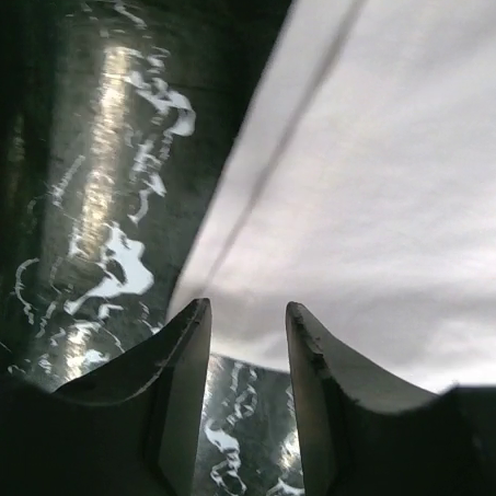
How far is the fingertip position from the white cloth @ (425, 204)?
A) 10.3cm
B) 15.9cm
A) 10.3cm
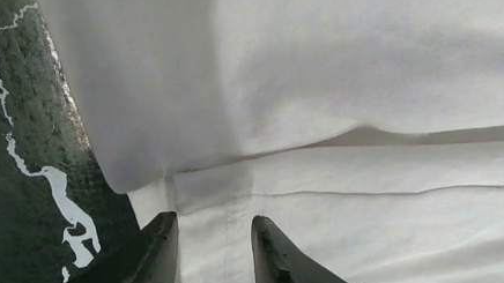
How far is the fingertip position from the white cloth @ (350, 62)?
A) 6.7cm
B) 4.6cm
C) 13.9cm
D) 9.6cm
A) 6.7cm
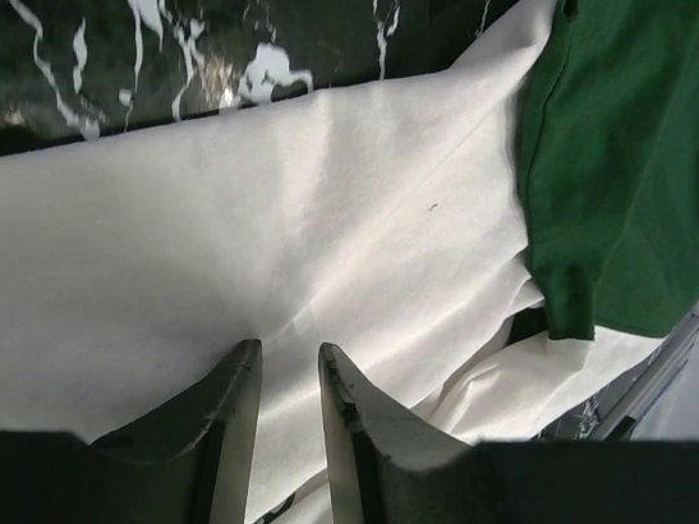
How far is the fingertip position from the white cloth @ (64, 285)?
A) 10.8cm
B) 6.6cm
B) 6.6cm
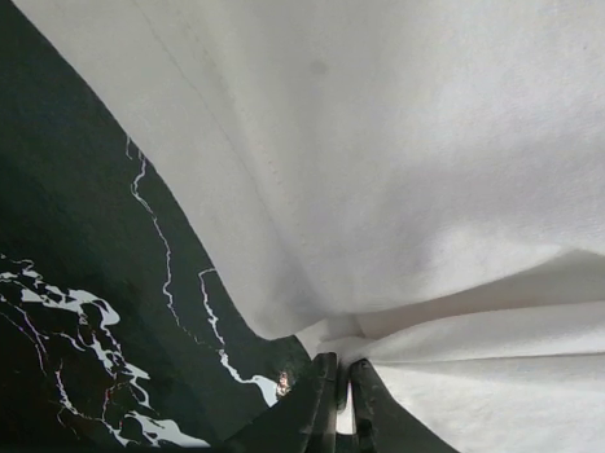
How far is the fingertip position from the white cloth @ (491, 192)?
A) 3.3cm
B) 6.4cm
B) 6.4cm
